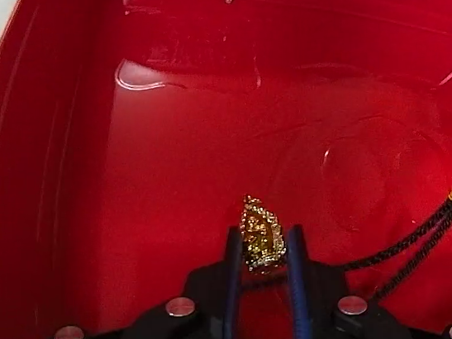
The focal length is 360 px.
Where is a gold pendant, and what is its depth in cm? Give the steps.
Position in the image: (262, 233)
Edge pixels: (256, 198), (267, 268)
Size in the image = √((267 - 256)² + (268 - 198)²) = 71 px
True size ≈ 2.9 cm
Distance = focal length × true size / size in the image = 360 × 2.9 / 71 = 14.7 cm
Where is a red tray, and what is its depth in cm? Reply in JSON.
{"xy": [196, 48], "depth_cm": 16.6}
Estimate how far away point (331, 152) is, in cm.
16.2
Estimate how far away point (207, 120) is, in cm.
15.4
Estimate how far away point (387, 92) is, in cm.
18.1
